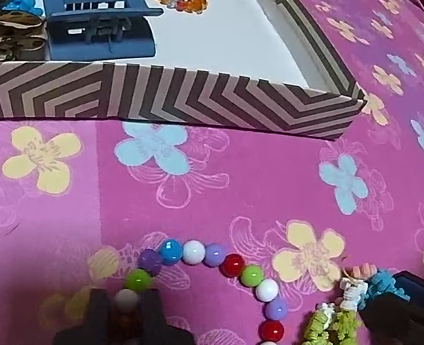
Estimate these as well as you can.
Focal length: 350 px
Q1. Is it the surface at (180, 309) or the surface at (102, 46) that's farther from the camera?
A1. The surface at (102, 46)

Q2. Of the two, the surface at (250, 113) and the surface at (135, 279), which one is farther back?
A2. The surface at (250, 113)

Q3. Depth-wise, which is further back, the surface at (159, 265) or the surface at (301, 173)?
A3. The surface at (301, 173)

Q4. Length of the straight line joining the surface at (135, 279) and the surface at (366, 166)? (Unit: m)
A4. Roughly 0.168 m

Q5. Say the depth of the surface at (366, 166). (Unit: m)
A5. Roughly 0.219 m

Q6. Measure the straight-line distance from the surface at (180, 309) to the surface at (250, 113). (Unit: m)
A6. Roughly 0.103 m

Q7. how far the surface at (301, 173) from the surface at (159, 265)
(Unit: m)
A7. Roughly 0.099 m

